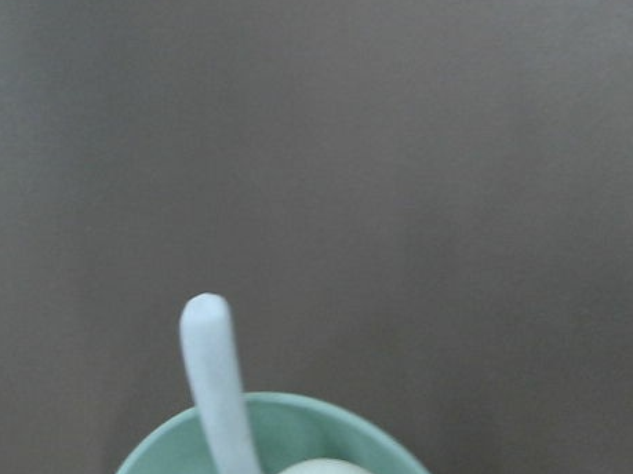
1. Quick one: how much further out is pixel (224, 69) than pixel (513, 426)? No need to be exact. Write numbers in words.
Five centimetres
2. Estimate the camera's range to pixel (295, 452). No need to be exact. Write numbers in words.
Twenty-three centimetres
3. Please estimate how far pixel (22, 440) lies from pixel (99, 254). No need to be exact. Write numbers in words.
Nine centimetres
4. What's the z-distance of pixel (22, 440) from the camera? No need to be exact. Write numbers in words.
Twenty-eight centimetres
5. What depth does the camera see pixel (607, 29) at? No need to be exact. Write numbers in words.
Twenty-five centimetres
